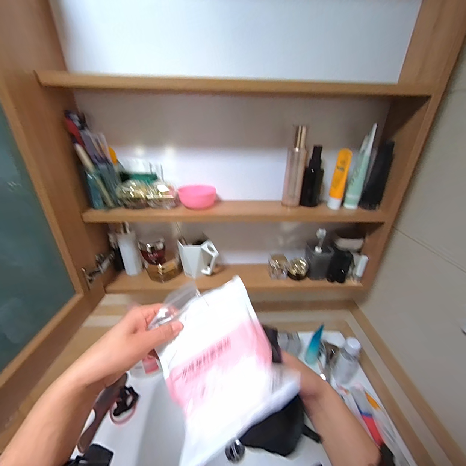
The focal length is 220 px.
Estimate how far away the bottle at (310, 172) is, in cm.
49.1
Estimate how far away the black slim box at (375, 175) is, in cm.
48.1
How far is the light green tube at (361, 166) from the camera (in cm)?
47.9
